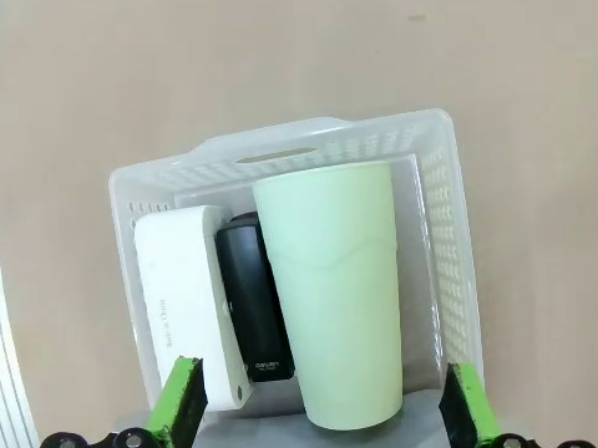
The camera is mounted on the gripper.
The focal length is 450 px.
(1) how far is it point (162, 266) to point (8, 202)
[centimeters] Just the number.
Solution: 18.1
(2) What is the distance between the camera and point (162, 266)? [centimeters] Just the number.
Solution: 24.8
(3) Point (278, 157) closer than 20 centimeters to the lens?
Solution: no
